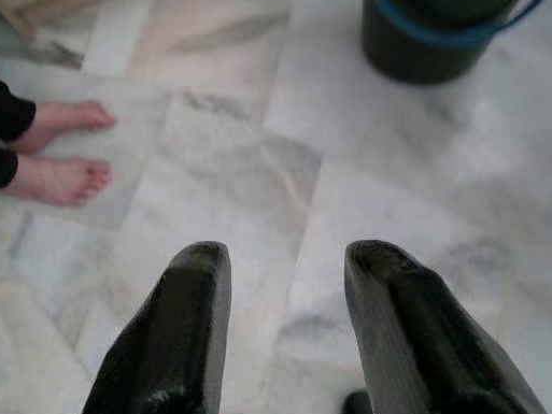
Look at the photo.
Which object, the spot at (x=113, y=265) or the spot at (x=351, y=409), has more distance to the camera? The more distant is the spot at (x=113, y=265).
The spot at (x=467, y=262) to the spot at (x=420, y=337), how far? I'd say 72.5 cm.
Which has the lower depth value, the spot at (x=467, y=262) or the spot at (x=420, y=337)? The spot at (x=420, y=337) is nearer.
